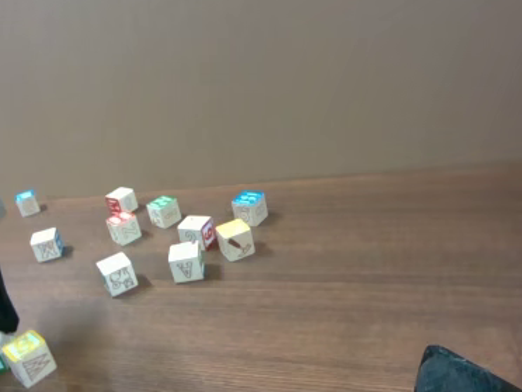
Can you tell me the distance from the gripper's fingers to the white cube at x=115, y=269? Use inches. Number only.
14.7
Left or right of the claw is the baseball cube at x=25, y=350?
left
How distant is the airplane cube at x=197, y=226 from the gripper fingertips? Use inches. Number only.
16.0
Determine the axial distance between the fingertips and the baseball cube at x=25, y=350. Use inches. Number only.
8.3
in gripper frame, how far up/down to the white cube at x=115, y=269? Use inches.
7.1 down
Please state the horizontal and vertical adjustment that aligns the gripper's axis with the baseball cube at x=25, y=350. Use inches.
5.6 to the left, 7.6 down
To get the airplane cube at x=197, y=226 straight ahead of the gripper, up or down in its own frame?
down
